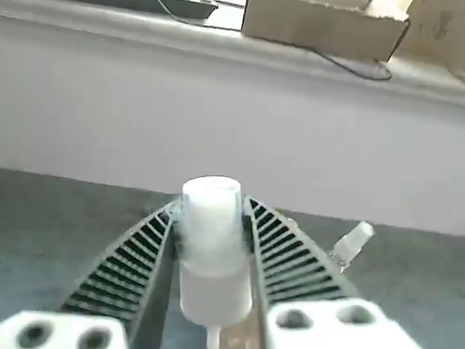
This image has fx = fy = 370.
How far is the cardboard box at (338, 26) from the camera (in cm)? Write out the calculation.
Physical span ≈ 17.9 cm
Edge pixels: (243, 18), (404, 33)
Apparent span = √((404 - 243)² + (33 - 18)²) = 162 px
Depth = focal length × physical span / apparent span = 370 × 17.9 / 162 = 40.9 cm
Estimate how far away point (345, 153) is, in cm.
55.6
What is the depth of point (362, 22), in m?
0.41
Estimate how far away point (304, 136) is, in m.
0.54
